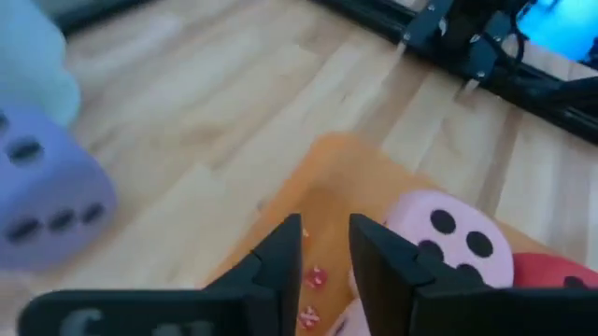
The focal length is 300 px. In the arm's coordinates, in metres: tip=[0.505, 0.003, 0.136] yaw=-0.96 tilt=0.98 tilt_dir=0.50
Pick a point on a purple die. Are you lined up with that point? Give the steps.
Purple die: at (57, 195)
Where the gripper would land if it went straight down: (283, 307)
Offset right in the image ≈ -0.147 m
Offset up in the image ≈ 0.045 m
Image right, in the arm's axes = (cos(yaw), sin(yaw)) = (cos(-0.96), sin(-0.96)) = (0.574, -0.819)
Image up, in the arm's axes = (-sin(yaw), cos(yaw)) = (0.819, 0.574)
Move = offset right × image right + offset up × image up = -0.147 × (0.574, -0.819) + 0.045 × (0.819, 0.574) = (-0.048, 0.146) m
Target = tip + move = (0.505, 0.003) + (-0.048, 0.146) = (0.457, 0.149) m
Distance to move = √((-0.048)² + 0.146²) = 0.154 m
Lined up (within 0.02 m)? 0.154 ≥ 0.02, so no
